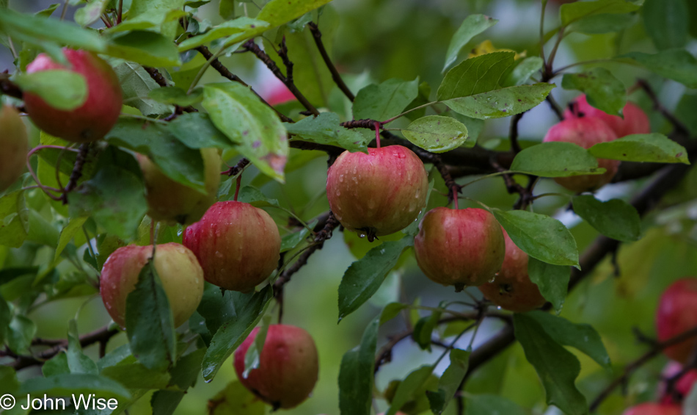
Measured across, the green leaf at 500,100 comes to 4.1 cm.
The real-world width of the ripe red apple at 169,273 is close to 5.8 cm.
